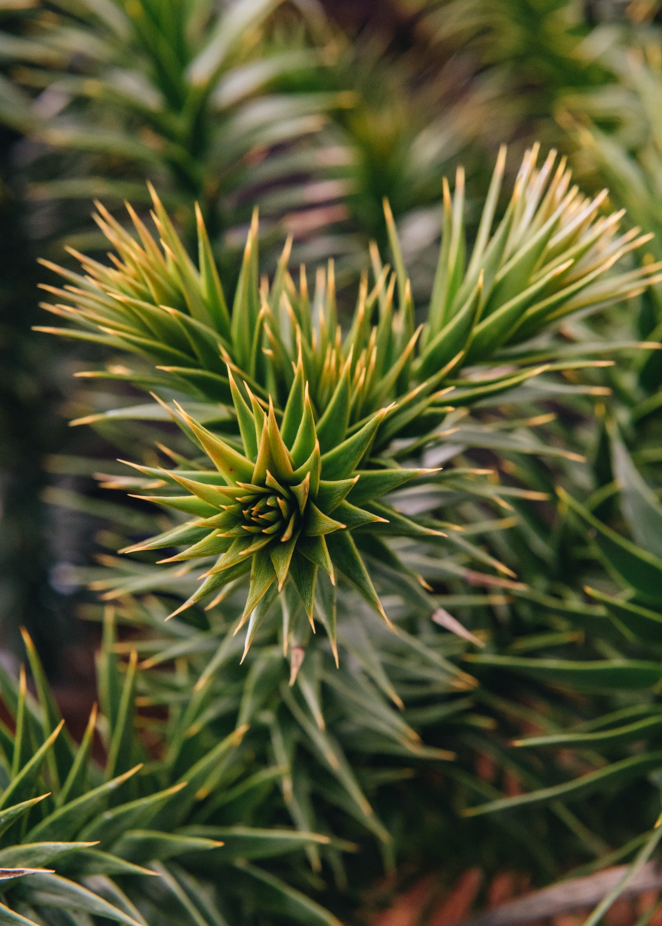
how wide the spiral rosette of leaves @ <283, 503> is? 75 mm
